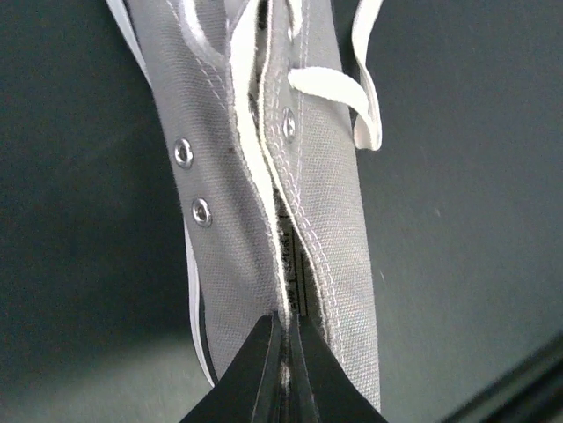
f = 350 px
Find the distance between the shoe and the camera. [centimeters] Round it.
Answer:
It's 8 cm away.
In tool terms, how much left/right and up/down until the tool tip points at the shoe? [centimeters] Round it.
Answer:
Shift it 1 cm to the left and 6 cm up.
